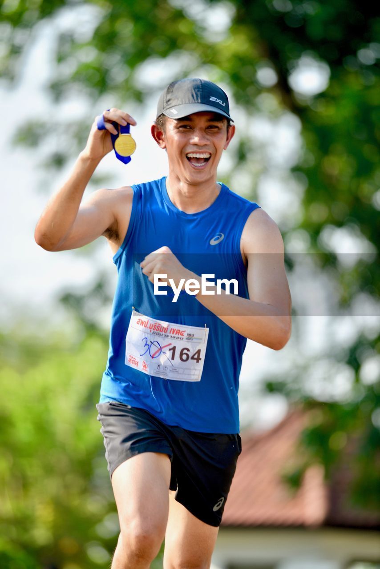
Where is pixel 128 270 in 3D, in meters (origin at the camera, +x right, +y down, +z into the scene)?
(-0.27, -0.06, 7.89)

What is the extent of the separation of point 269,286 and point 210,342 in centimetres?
63

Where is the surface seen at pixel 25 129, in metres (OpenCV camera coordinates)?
(-2.75, -2.60, 29.66)

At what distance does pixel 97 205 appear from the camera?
7789 mm

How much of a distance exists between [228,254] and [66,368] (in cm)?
5010

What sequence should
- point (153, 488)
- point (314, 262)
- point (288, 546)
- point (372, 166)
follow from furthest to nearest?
point (288, 546)
point (314, 262)
point (372, 166)
point (153, 488)

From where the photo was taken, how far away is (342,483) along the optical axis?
43125 millimetres

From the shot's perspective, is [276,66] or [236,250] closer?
[236,250]

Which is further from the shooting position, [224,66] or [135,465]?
[224,66]

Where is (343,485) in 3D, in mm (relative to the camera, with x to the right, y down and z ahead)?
(3726, 4883, 43125)

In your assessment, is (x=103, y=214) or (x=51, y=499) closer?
(x=103, y=214)

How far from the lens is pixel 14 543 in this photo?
156ft

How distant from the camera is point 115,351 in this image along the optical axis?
26.0 ft

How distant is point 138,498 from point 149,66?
2110cm

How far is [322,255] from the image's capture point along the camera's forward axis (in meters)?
25.8

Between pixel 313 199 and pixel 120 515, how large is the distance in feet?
65.2

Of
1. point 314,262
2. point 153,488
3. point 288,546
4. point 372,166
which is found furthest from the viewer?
point 288,546

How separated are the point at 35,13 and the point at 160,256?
20066 mm

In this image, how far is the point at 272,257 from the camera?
742 centimetres

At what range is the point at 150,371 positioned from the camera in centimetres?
765

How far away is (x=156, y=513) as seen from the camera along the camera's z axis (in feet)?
22.7

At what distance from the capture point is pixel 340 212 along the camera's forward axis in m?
25.6

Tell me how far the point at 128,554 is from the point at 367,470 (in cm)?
1846
